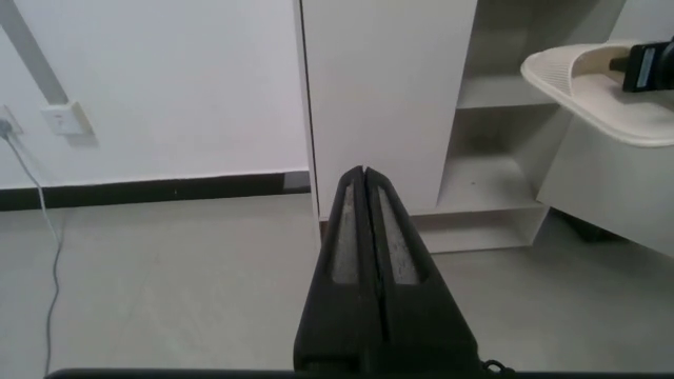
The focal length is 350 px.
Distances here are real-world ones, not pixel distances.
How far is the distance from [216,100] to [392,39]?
16.62 inches

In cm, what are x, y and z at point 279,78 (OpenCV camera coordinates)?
(-10.8, -23.3, 68.8)

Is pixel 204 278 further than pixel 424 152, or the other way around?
pixel 204 278

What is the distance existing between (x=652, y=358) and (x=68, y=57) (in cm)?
116.2

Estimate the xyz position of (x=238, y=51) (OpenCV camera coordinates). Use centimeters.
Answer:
(-18.1, -27.4, 65.3)

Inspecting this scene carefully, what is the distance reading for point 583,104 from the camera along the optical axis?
11.96 inches

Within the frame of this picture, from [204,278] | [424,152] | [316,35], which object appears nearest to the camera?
[316,35]

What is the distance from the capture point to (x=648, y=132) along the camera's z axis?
0.866 feet

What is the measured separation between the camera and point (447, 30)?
0.43 meters

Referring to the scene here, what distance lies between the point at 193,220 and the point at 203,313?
24.2cm

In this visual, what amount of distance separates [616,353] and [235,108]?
2.735 feet

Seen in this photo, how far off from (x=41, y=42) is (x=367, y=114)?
61.7cm

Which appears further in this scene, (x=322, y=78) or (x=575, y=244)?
(x=575, y=244)

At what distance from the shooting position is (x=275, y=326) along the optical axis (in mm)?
608

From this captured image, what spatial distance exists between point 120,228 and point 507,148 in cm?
88.7

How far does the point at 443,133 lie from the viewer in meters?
0.52

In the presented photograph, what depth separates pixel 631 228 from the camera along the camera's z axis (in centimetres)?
50.7

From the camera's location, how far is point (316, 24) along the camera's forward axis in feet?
1.35

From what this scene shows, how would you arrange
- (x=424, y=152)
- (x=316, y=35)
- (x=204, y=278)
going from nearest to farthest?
(x=316, y=35)
(x=424, y=152)
(x=204, y=278)

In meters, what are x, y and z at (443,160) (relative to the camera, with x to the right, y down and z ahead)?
(0.179, -0.055, 0.555)

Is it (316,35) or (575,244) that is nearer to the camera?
(316,35)

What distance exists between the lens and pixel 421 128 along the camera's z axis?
20.20 inches

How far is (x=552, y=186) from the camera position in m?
0.60
